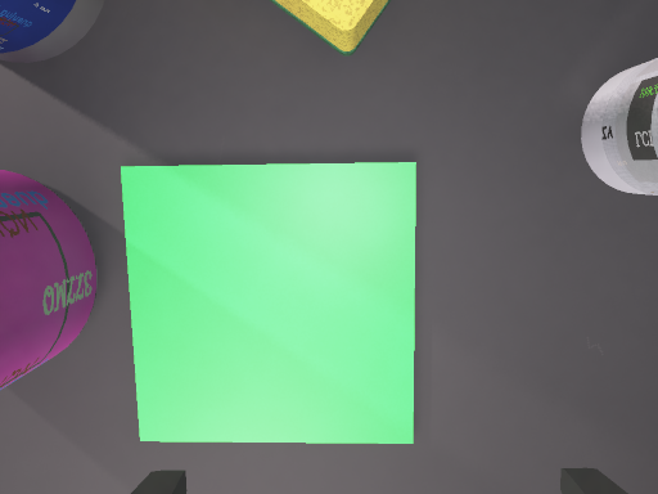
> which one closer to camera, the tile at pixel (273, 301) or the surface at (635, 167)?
surface at (635, 167)
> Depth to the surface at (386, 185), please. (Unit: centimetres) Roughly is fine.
18
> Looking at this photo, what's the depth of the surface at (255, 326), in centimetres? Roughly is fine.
19
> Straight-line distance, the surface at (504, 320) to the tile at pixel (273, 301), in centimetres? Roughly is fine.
8
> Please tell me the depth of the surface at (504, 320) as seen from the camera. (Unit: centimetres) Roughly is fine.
19
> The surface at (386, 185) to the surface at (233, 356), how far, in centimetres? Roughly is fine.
8
